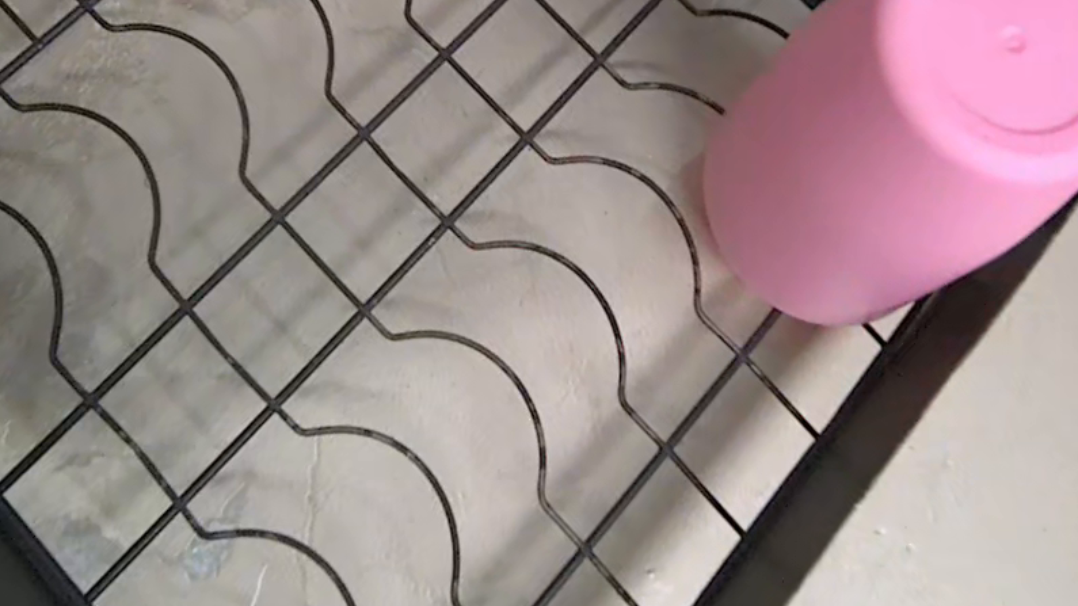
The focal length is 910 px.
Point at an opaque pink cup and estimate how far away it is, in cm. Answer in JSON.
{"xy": [940, 103], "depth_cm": 18.9}
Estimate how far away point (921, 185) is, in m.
0.201
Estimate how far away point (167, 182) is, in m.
0.281
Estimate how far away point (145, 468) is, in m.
0.257
